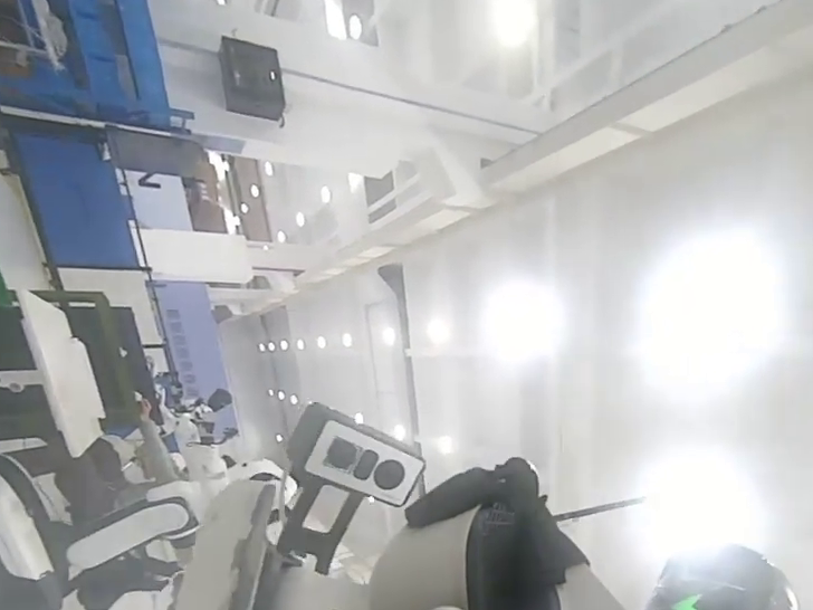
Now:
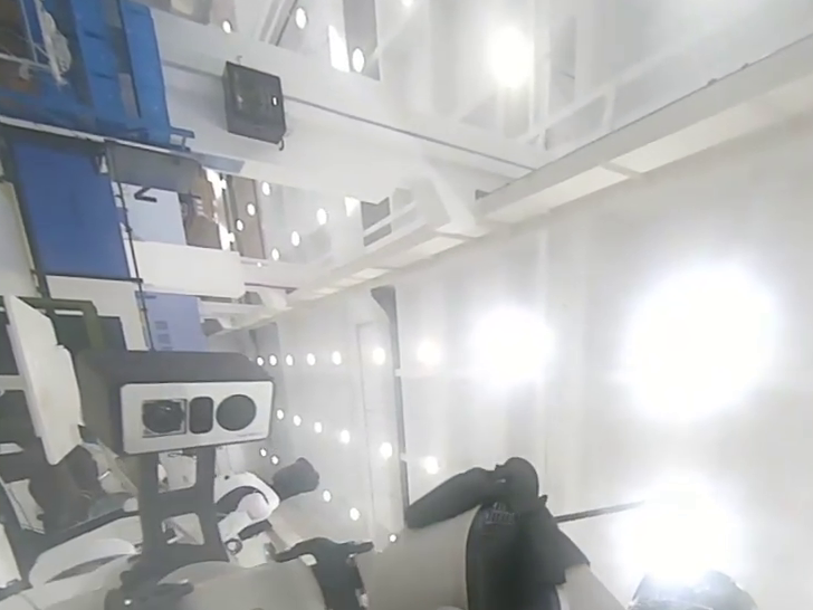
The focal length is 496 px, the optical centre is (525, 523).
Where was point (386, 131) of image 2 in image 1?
[387, 101]
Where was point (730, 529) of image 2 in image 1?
[750, 501]
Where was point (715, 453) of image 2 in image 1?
[733, 424]
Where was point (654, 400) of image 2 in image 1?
[670, 372]
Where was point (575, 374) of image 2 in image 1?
[588, 348]
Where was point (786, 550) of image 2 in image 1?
[808, 521]
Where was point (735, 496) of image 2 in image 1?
[754, 468]
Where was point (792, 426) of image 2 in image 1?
out of view
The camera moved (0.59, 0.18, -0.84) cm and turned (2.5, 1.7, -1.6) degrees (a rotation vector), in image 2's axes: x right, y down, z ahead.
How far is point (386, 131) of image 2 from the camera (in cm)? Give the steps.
In image 1: (387, 101)
Lens distortion: small
With the camera's turn undone = (387, 101) rotated by (-2.5, -1.7, 1.6) degrees = (387, 130)
Shift in x = 387 − 386 = 1 px, too small to triangulate
Depth by eye ≈ 306.5 cm
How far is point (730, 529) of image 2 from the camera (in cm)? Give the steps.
In image 1: (750, 501)
Lens distortion: small
With the camera's turn undone = (750, 501) rotated by (-2.5, -1.7, 1.6) degrees = (733, 529)
Shift in x = 733 − 730 = 3 px, too small to triangulate
Depth by eye ≈ 262.1 cm
